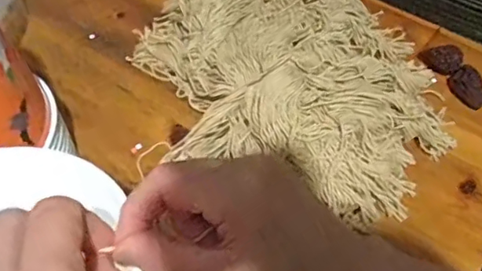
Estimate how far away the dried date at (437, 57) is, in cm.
53.7
